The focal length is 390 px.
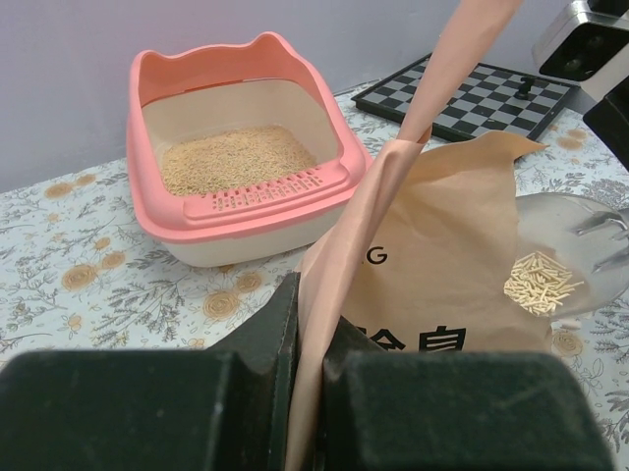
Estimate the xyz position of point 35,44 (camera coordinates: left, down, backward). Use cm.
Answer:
(36.9, -26.5, -51.9)

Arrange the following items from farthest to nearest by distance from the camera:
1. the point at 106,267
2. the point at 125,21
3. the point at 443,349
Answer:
1. the point at 125,21
2. the point at 106,267
3. the point at 443,349

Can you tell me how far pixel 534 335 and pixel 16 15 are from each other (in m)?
0.66

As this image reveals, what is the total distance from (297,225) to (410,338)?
0.27 metres

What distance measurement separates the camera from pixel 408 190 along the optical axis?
13.0 centimetres

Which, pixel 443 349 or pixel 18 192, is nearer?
pixel 443 349

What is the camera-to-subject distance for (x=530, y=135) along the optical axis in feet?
2.01

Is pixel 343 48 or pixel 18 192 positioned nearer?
pixel 18 192

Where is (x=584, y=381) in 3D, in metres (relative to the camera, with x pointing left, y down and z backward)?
(-0.023, 0.012, -0.032)

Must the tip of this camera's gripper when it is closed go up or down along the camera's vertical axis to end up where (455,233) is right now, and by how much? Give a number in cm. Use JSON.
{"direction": "up", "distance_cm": 2.0}

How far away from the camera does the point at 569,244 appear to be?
183mm

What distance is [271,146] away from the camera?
2.073 ft

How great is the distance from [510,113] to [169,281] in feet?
2.04

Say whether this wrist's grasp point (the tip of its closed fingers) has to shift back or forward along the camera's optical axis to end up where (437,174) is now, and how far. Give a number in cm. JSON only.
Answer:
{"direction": "back", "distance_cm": 2.2}

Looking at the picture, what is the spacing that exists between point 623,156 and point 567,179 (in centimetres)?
37.2

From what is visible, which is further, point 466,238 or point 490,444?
point 466,238

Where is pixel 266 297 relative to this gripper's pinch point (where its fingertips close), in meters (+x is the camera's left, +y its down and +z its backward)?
(0.043, 0.047, -0.276)

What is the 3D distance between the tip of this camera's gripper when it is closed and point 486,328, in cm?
7.7

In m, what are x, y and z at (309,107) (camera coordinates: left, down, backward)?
(-0.003, -0.203, -0.592)

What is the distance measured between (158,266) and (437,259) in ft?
1.29

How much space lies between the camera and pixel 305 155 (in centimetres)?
61.3

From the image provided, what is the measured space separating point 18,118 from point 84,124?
85 mm

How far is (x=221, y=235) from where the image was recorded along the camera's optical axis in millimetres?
382

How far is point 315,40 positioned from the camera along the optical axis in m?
0.73

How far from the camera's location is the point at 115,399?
0.102 ft

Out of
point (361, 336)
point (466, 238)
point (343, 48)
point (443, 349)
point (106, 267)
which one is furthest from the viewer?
point (343, 48)

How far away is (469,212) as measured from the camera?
131 millimetres
